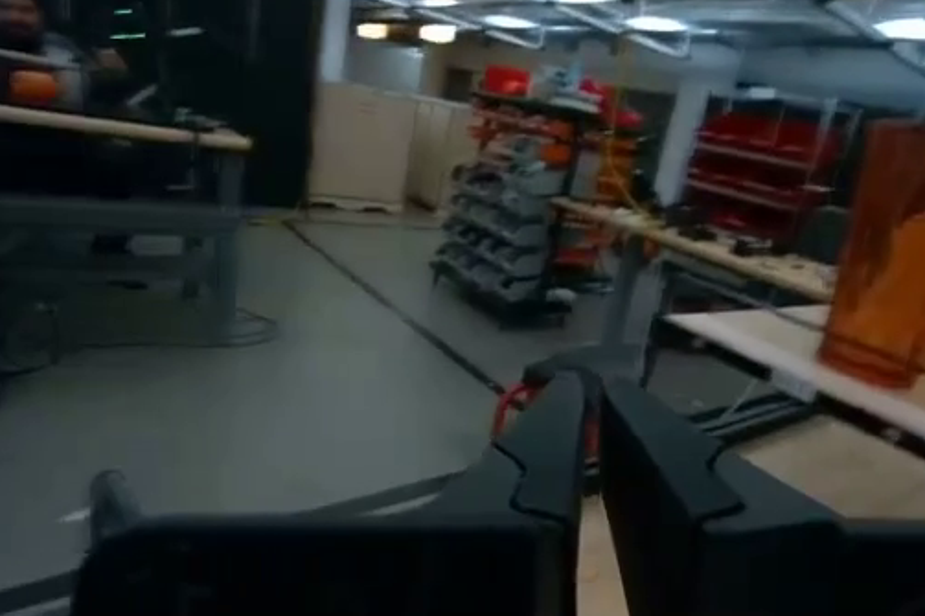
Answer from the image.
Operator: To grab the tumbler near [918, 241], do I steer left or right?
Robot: Right, judging by the image.
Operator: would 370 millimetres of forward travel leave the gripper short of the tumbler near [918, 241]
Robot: no
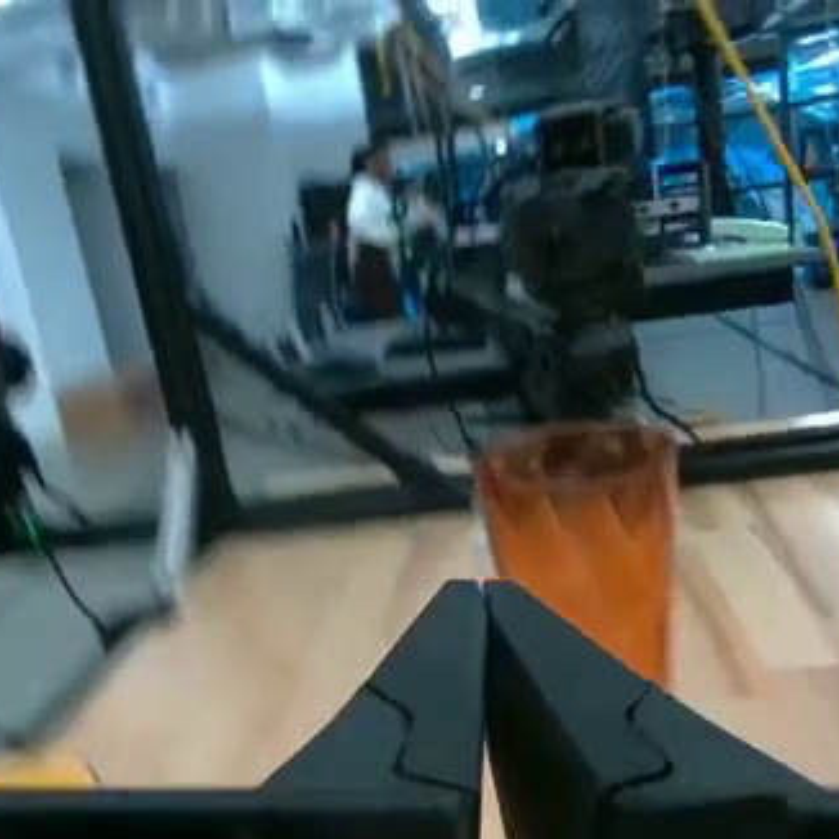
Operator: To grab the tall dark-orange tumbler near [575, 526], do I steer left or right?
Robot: Right, judging by the image.
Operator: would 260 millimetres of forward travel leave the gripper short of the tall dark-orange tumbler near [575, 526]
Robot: no
